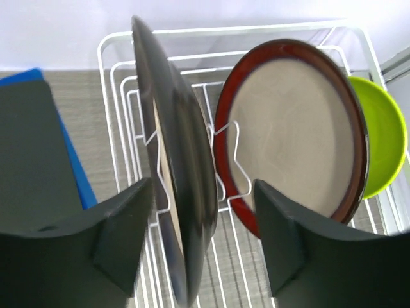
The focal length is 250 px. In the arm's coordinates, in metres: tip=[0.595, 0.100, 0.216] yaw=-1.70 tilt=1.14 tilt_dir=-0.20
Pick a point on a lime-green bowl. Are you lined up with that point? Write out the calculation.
Lime-green bowl: pixel (381, 141)
Going straight down, the gripper lands at: (180, 204)
Offset right in the picture: about 0.207 m
Offset up in the picture: about 0.062 m
Picture right, in the arm's axes = (cos(yaw), sin(yaw)) = (cos(-1.70), sin(-1.70)) = (-0.129, -0.992)
Picture up, in the arm's axes = (-sin(yaw), cos(yaw)) = (0.992, -0.129)
Move = offset right * picture right + offset up * picture up = 0.207 * (-0.129, -0.992) + 0.062 * (0.992, -0.129) = (0.035, -0.213) m
Goal = tip + move = (0.595, 0.100) + (0.035, -0.213) = (0.630, -0.113) m
Distance to move = sqrt(0.035^2 + (-0.213)^2) = 0.216 m
Lined up (within 0.02 m)? 0.216 >= 0.02, so no
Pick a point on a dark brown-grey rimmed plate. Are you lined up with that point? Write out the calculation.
Dark brown-grey rimmed plate: pixel (182, 179)
Going straight down, the gripper lands at: (180, 204)
Offset right in the picture: about -0.013 m
Offset up in the picture: about -0.003 m
Picture right, in the arm's axes = (cos(yaw), sin(yaw)) = (cos(-1.70), sin(-1.70)) = (-0.129, -0.992)
Picture up, in the arm's axes = (-sin(yaw), cos(yaw)) = (0.992, -0.129)
Move = offset right * picture right + offset up * picture up = -0.013 * (-0.129, -0.992) + (-0.003) * (0.992, -0.129) = (-0.001, 0.013) m
Goal = tip + move = (0.595, 0.100) + (-0.001, 0.013) = (0.594, 0.113) m
Distance to move = sqrt((-0.001)^2 + 0.013^2) = 0.013 m
Lined up (within 0.02 m)? 0.013 < 0.02, so yes
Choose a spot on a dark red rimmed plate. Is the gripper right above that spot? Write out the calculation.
Dark red rimmed plate: pixel (295, 128)
Going straight down, the gripper lands at: (180, 204)
Offset right in the picture: about 0.095 m
Offset up in the picture: about 0.062 m
Picture right, in the arm's axes = (cos(yaw), sin(yaw)) = (cos(-1.70), sin(-1.70)) = (-0.129, -0.992)
Picture up, in the arm's axes = (-sin(yaw), cos(yaw)) = (0.992, -0.129)
Move = offset right * picture right + offset up * picture up = 0.095 * (-0.129, -0.992) + 0.062 * (0.992, -0.129) = (0.049, -0.102) m
Goal = tip + move = (0.595, 0.100) + (0.049, -0.102) = (0.644, -0.002) m
Distance to move = sqrt(0.049^2 + (-0.102)^2) = 0.113 m
Lined up (within 0.02 m)? 0.113 >= 0.02, so no
